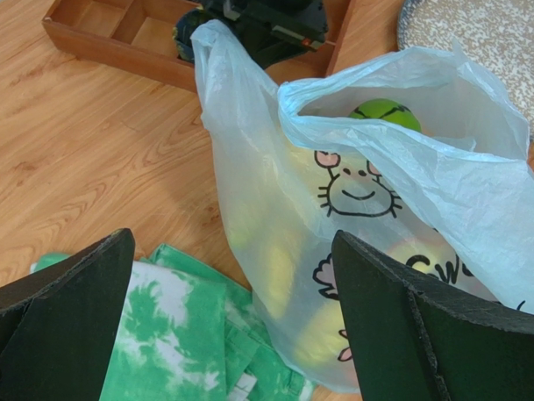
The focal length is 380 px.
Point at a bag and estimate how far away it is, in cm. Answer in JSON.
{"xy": [435, 192], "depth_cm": 22.4}
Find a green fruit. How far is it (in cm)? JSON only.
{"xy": [383, 109], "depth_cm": 37.2}
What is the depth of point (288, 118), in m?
0.268
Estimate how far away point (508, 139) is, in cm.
23.8
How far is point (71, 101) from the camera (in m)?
0.467
